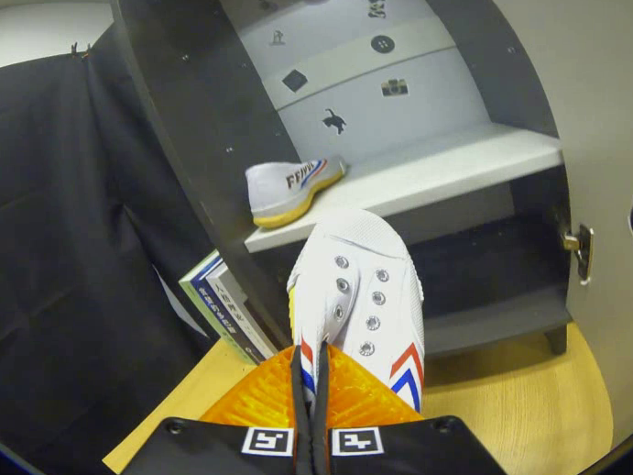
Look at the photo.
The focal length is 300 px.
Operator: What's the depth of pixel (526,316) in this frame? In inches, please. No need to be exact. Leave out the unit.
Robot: 10
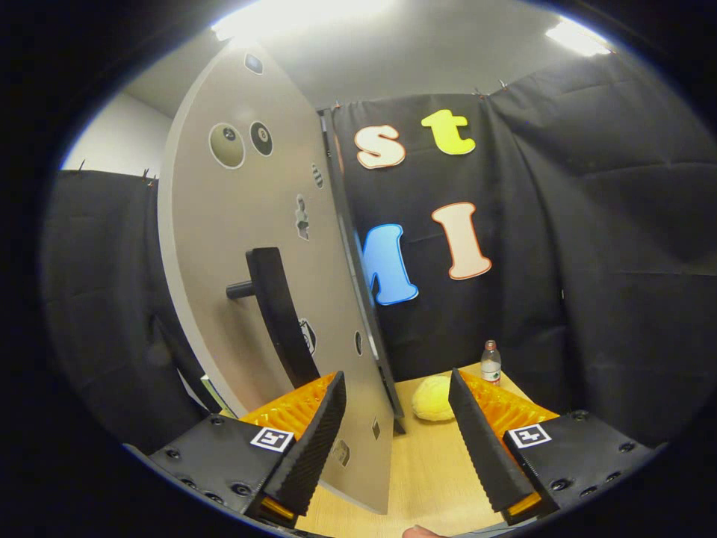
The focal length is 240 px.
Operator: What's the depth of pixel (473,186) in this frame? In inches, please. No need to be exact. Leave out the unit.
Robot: 29
